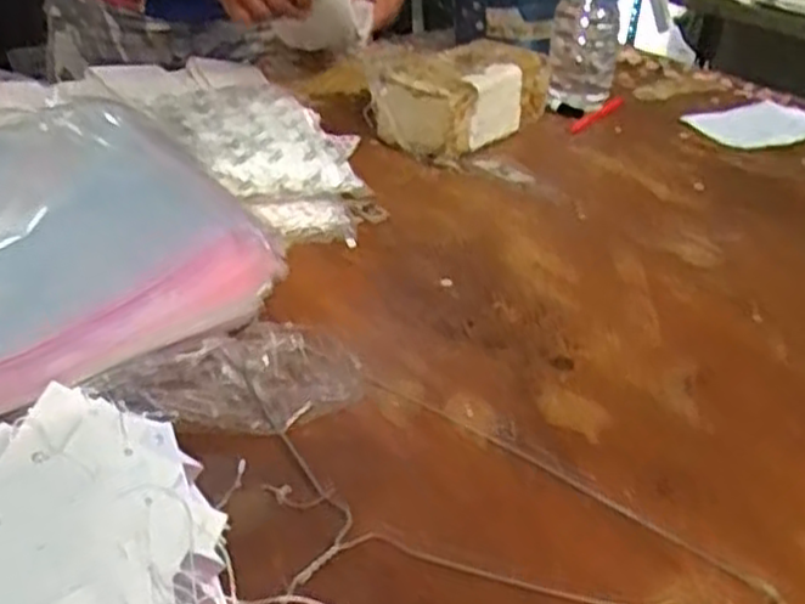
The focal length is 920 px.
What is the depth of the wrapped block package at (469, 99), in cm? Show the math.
Edges: (370, 108), (547, 94)
True size ≈ 19.7 cm
Size in the image = √((547 − 370)² + (108 − 94)²) = 178 px
Distance = focal length × true size ÷ size in the image = 920 × 19.7 ÷ 178 = 101.8 cm
